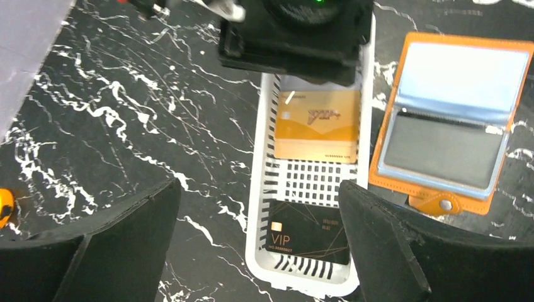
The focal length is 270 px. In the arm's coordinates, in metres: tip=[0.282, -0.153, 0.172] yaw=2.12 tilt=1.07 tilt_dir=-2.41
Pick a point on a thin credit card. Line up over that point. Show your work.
Thin credit card: at (306, 235)
Spot straight below the gripper: (303, 191)
Error right in the image ≈ 0.003 m
Error up in the image ≈ -0.044 m
Image right, in the arm's axes = (cos(yaw), sin(yaw)) = (cos(2.12), sin(2.12)) = (-0.522, 0.853)
Image up, in the arm's axes = (-sin(yaw), cos(yaw)) = (-0.853, -0.522)
Move = error right × image right + error up × image up = 0.003 × (-0.522, 0.853) + (-0.044) × (-0.853, -0.522) = (0.036, 0.026) m
Target = tip + move = (0.282, -0.153) + (0.036, 0.026) = (0.318, -0.127) m
Distance to move = √(0.036² + 0.026²) = 0.044 m
Already lined up (within 0.02 m)? 0.044 ≥ 0.02, so no
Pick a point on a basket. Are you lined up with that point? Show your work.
Basket: at (303, 182)
Spot straight below the gripper: (303, 191)
Error right in the image ≈ -0.001 m
Error up in the image ≈ 0.010 m
Image right, in the arm's axes = (cos(yaw), sin(yaw)) = (cos(2.12), sin(2.12)) = (-0.522, 0.853)
Image up, in the arm's axes = (-sin(yaw), cos(yaw)) = (-0.853, -0.522)
Move = error right × image right + error up × image up = -0.001 × (-0.522, 0.853) + 0.010 × (-0.853, -0.522) = (-0.008, -0.006) m
Target = tip + move = (0.282, -0.153) + (-0.008, -0.006) = (0.274, -0.159) m
Distance to move = √((-0.008)² + (-0.006)²) = 0.010 m
Lined up (within 0.02 m)? 0.010 < 0.02, so yes
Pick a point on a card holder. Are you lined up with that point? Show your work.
Card holder: at (440, 149)
Spot straight below the gripper: (303, 191)
Error right in the image ≈ 0.128 m
Error up in the image ≈ 0.037 m
Image right, in the arm's axes = (cos(yaw), sin(yaw)) = (cos(2.12), sin(2.12)) = (-0.522, 0.853)
Image up, in the arm's axes = (-sin(yaw), cos(yaw)) = (-0.853, -0.522)
Move = error right × image right + error up × image up = 0.128 × (-0.522, 0.853) + 0.037 × (-0.853, -0.522) = (-0.098, 0.090) m
Target = tip + move = (0.282, -0.153) + (-0.098, 0.090) = (0.184, -0.063) m
Distance to move = √((-0.098)² + 0.090²) = 0.133 m
Lined up (within 0.02 m)? 0.133 ≥ 0.02, so no
